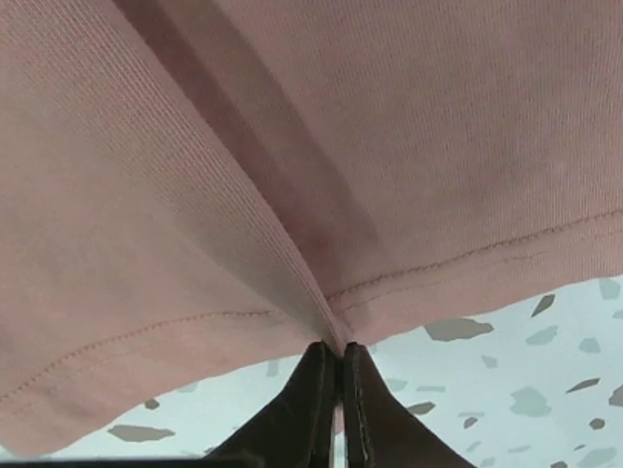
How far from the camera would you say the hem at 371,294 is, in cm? 16.7 centimetres
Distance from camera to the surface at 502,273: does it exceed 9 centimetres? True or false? true
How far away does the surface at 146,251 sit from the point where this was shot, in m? 0.155 metres
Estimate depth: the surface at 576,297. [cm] 17.6 centimetres
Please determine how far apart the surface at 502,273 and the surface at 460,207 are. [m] 0.027 metres
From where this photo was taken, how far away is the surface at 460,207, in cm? 15.0 centimetres
